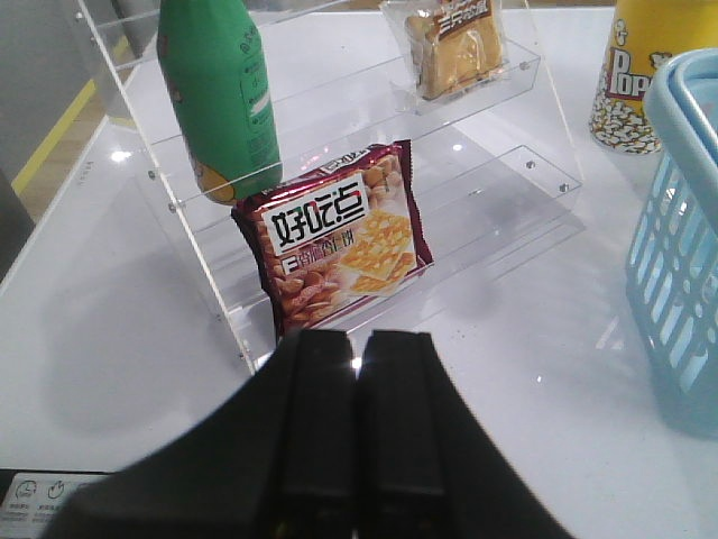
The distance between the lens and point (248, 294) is 19 in.
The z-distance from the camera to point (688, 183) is 12 in.
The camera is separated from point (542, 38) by 31 in.
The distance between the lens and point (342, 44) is 31 in.
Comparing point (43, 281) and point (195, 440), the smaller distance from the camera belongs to point (195, 440).
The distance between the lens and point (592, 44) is 30 in.
